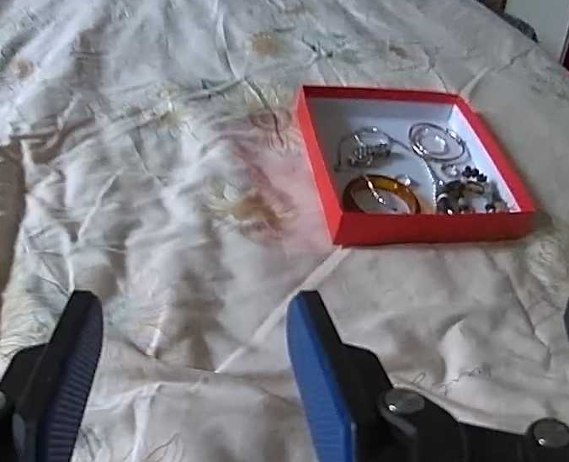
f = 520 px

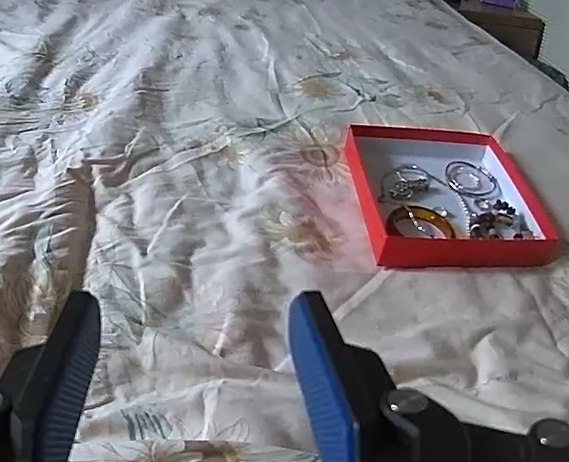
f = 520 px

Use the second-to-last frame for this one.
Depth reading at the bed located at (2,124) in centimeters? approx. 49.4 centimetres
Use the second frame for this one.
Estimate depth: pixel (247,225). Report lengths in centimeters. approx. 52.9 centimetres
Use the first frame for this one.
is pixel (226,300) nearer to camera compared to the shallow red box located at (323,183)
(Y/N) Y
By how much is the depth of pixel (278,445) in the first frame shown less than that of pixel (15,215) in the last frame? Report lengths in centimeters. 15.8 centimetres
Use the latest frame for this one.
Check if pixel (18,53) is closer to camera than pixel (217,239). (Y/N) N
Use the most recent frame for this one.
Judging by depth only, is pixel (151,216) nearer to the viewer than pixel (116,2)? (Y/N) Y
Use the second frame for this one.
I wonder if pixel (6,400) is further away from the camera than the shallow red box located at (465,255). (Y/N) N
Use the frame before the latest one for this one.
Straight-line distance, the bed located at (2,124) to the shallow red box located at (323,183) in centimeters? approx. 34.9 centimetres
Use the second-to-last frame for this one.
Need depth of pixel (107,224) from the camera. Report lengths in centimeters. approx. 44.0 centimetres
